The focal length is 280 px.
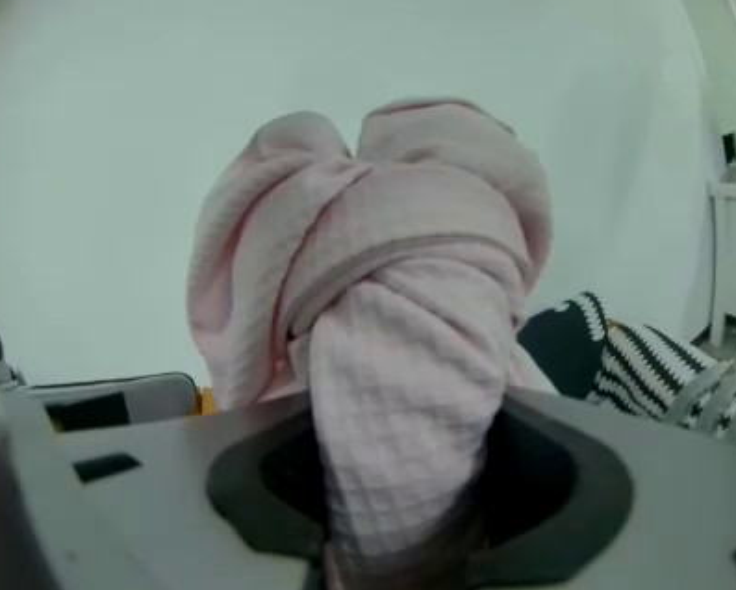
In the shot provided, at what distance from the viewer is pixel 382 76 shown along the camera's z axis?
51.4cm

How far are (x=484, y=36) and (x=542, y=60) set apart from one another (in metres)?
0.17

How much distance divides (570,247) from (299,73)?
2.687ft

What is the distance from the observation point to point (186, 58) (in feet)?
1.62

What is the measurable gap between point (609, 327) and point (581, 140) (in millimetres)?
539

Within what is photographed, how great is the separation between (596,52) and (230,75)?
101.2 centimetres

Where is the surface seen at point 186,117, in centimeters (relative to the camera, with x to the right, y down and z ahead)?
(-45.7, -39.5, 54.7)

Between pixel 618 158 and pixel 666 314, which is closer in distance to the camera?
pixel 618 158

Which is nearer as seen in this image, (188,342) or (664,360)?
(664,360)

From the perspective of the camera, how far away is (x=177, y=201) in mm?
610

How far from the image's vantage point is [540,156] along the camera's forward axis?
55.4 centimetres

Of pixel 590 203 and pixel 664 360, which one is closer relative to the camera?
pixel 664 360

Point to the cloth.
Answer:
[395,373]

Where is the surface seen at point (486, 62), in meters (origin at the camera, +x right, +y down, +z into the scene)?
(0.272, -0.560, 0.487)

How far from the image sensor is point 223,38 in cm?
48.0

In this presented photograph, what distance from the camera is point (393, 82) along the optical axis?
0.52m

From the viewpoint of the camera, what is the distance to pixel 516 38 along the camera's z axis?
18.00 inches

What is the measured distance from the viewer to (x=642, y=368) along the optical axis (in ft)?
1.59
